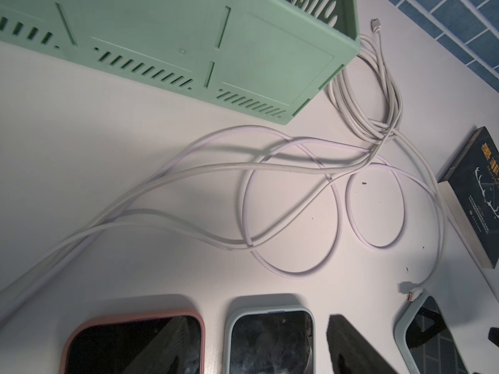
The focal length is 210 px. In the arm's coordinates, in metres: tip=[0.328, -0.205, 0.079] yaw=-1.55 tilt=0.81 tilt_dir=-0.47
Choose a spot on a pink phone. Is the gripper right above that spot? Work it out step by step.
Pink phone: at (155, 342)
Spot straight below the gripper: (219, 289)
Offset right in the image ≈ -0.042 m
Offset up in the image ≈ -0.003 m
Image right, in the arm's axes = (cos(yaw), sin(yaw)) = (cos(-1.55), sin(-1.55)) = (0.021, -1.000)
Image up, in the arm's axes = (-sin(yaw), cos(yaw)) = (1.000, 0.021)
Move = offset right * image right + offset up * image up = -0.042 * (0.021, -1.000) + (-0.003) * (1.000, 0.021) = (-0.004, 0.042) m
Target = tip + move = (0.328, -0.205) + (-0.004, 0.042) = (0.324, -0.163) m
Distance to move = sqrt((-0.004)^2 + 0.042^2) = 0.042 m
Lined up (within 0.02 m)? 0.042 >= 0.02, so no
